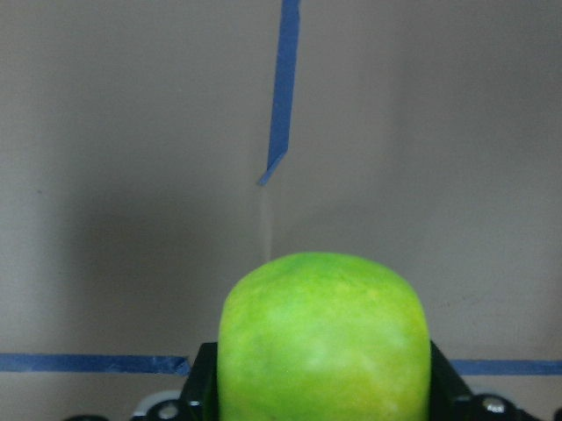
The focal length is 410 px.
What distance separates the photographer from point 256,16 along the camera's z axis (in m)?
0.200

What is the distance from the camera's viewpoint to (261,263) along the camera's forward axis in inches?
8.51

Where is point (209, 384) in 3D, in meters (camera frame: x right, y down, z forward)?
(-0.025, 0.058, 0.137)

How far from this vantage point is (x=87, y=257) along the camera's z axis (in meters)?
0.206

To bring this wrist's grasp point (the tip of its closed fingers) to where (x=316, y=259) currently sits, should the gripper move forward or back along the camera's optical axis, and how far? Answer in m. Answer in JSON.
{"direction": "forward", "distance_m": 0.032}

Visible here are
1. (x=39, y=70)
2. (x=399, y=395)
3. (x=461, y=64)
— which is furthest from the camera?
(x=461, y=64)

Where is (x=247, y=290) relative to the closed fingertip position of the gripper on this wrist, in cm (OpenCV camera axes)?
(-2.8, -2.3, 2.0)

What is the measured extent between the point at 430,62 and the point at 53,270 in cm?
22.1

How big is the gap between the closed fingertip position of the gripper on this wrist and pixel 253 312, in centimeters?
3.0

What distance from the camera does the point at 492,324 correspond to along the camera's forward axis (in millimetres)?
237

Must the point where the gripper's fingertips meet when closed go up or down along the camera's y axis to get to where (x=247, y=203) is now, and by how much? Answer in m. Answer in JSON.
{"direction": "up", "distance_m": 0.062}

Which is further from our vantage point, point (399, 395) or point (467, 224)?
point (467, 224)

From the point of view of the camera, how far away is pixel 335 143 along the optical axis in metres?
0.212

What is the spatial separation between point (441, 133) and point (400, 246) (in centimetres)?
6.5

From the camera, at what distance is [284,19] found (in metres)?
0.201

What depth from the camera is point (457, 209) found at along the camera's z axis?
0.225 meters

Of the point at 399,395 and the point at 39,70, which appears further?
the point at 39,70

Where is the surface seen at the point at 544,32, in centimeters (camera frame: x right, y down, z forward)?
(14.0, -9.6, 21.7)

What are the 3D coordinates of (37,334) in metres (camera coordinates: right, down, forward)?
(-0.126, 0.063, 0.208)

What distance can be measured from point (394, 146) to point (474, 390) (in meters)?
0.150

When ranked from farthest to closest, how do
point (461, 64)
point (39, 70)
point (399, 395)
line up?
point (461, 64) > point (39, 70) > point (399, 395)

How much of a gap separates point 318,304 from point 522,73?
170 mm

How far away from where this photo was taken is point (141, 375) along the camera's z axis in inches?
8.54

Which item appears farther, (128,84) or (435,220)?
(435,220)

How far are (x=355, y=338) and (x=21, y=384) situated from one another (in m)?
0.177

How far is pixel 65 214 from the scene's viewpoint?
20.2cm
